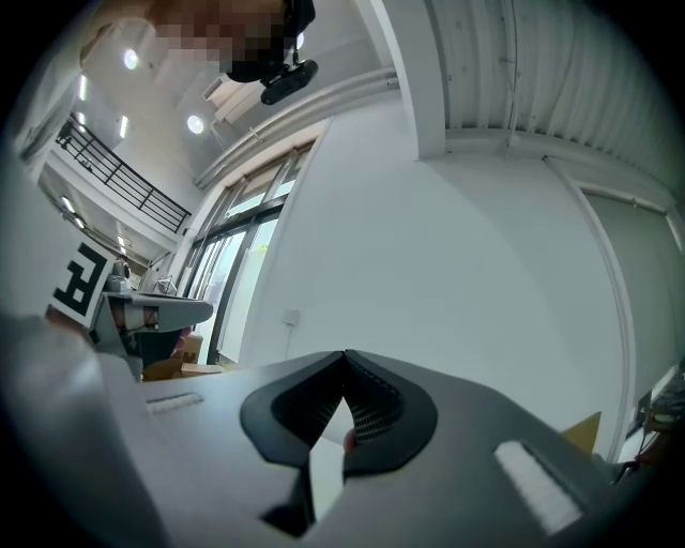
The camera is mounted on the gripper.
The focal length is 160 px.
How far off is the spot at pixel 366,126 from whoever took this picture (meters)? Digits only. 1.49
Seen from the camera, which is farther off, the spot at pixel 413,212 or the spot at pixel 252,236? spot at pixel 252,236
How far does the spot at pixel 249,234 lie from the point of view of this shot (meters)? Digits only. 1.95
